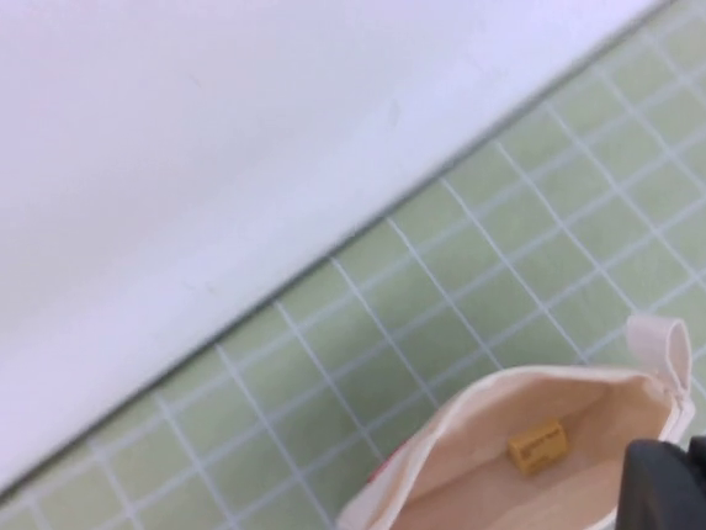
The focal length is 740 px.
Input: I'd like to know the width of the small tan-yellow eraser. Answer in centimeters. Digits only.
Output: 2.6
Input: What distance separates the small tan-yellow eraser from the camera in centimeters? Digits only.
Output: 47.1
